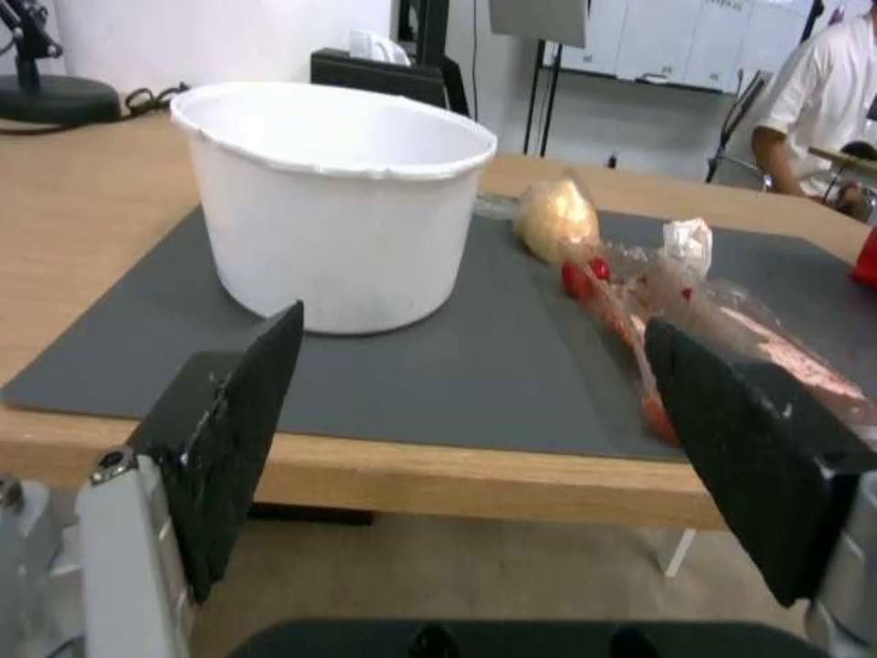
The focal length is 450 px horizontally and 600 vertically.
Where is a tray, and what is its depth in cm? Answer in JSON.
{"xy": [731, 322], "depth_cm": 32.5}
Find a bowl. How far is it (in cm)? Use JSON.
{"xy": [333, 205], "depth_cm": 24.8}
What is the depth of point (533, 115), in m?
2.852
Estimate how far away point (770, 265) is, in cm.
54.1
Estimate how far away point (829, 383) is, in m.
0.290
